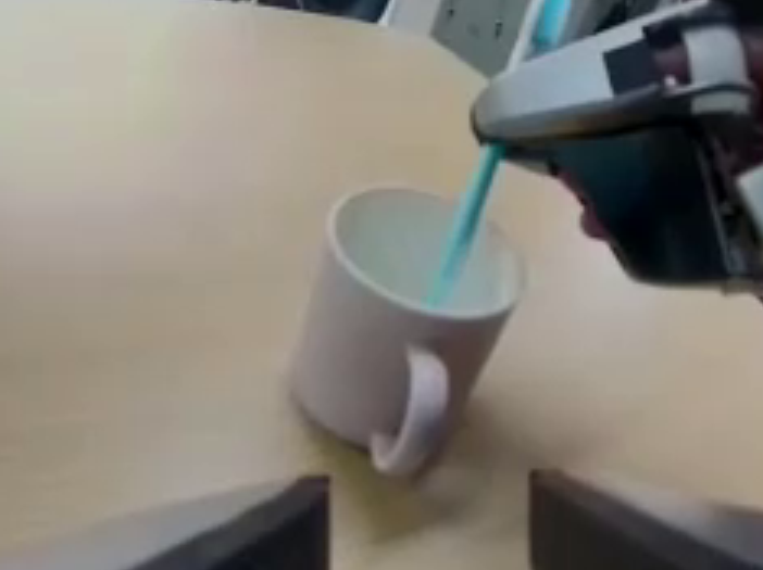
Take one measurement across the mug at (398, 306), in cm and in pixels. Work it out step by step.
Real size ≈ 11.0 cm
Opposite edges: (335, 435), (451, 202)
Size in the image = √((451 − 335)² + (435 − 202)²) = 260 px
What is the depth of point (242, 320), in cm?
23.7
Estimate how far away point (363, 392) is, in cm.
17.7
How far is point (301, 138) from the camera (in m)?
0.418
